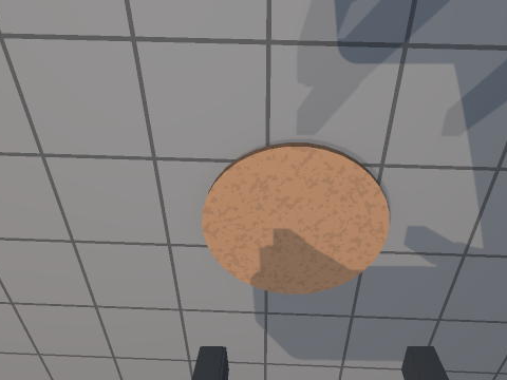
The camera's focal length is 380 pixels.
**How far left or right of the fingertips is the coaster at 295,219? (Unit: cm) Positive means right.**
-0.2

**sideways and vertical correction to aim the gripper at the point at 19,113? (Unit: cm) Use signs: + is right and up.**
(-12.0, 4.1)

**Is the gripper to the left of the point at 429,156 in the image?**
Yes.

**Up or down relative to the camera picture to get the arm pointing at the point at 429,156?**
up

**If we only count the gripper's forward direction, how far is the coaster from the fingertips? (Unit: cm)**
8.0

